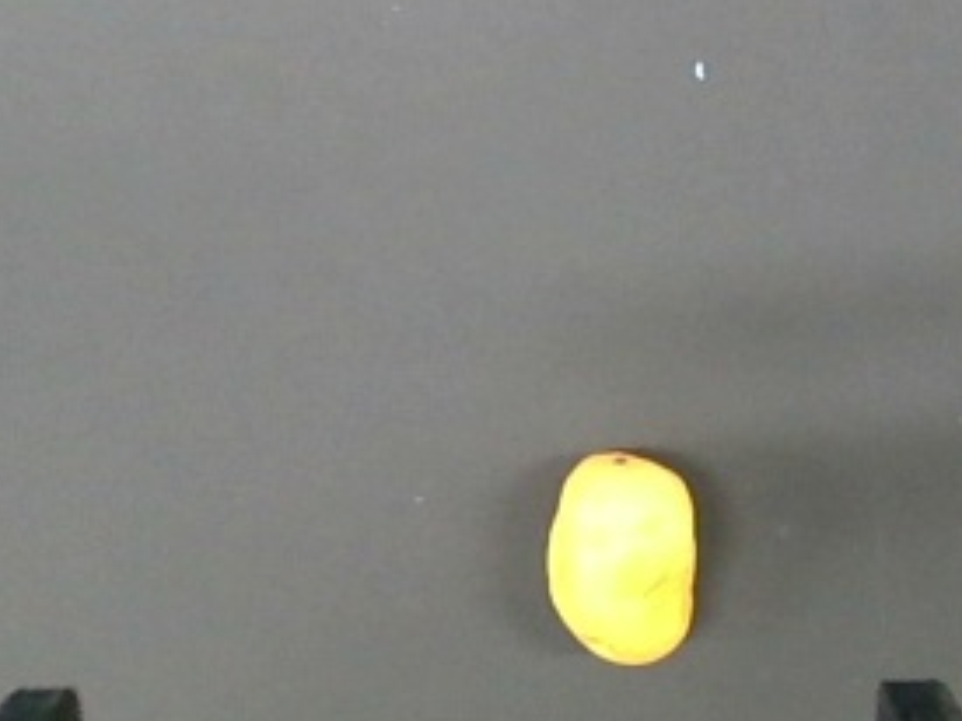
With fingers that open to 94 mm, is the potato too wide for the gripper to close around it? No.
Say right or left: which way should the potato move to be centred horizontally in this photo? Left.
